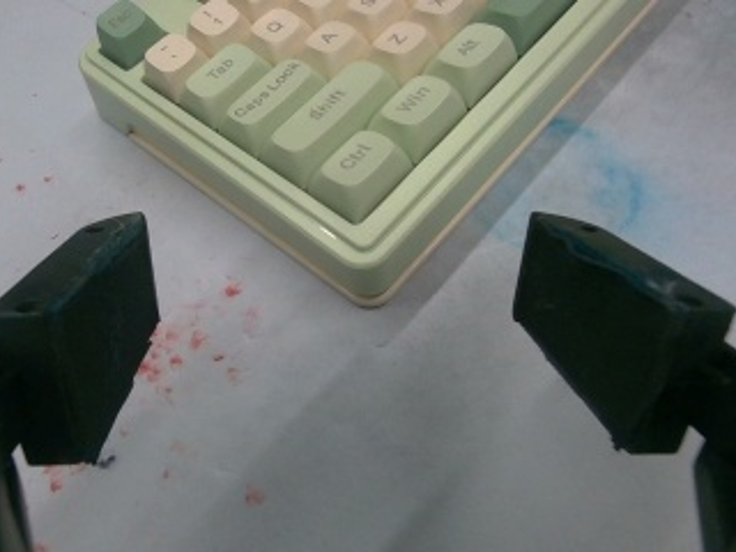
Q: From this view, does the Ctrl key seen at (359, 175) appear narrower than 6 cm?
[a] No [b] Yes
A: b
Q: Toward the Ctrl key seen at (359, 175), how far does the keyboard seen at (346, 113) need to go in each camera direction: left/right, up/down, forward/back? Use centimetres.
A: right 0.3 cm / down 1.9 cm / back 1.0 cm
